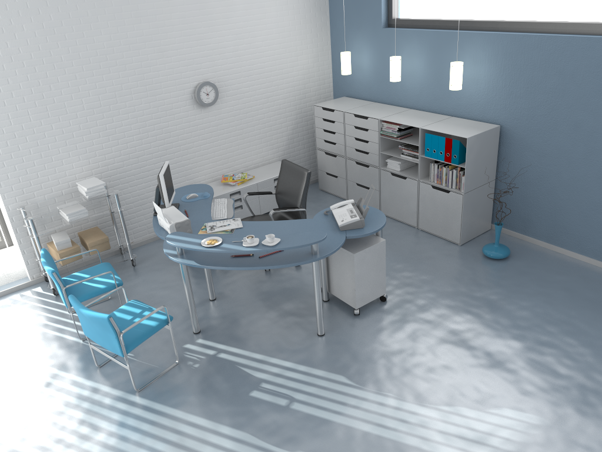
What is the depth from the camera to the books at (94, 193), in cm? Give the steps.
Edges: (79, 191), (107, 191)
Real span across the view ≈ 28.1 cm
Span in pixels = 107 - 79 = 28 px
Focal length ≈ 520 px
Distance from the camera = focal length * real span / span in pixels = 520 * 28.1 / 28 = 521.9 cm
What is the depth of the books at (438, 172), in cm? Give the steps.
Edges: (439, 163), (437, 183)
Real span across the view ≈ 21.5 cm
Span in pixels = sqrt((439 - 437)^2 + (183 - 163)^2) = 20 px
Distance from the camera = focal length * real span / span in pixels = 520 * 21.5 / 20 = 559.0 cm
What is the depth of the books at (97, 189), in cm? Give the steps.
Edges: (78, 190), (105, 191)
Real span across the view ≈ 26.7 cm
Span in pixels = sqrt((105 - 78)^2 + (191 - 190)^2) = 27 px
Distance from the camera = focal length * real span / span in pixels = 520 * 26.7 / 27 = 514.2 cm
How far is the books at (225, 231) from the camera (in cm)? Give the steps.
Edges: (200, 228), (234, 228)
Real span across the view ≈ 28.7 cm
Span in pixels = 234 - 200 = 34 px
Distance from the camera = focal length * real span / span in pixels = 520 * 28.7 / 34 = 438.9 cm
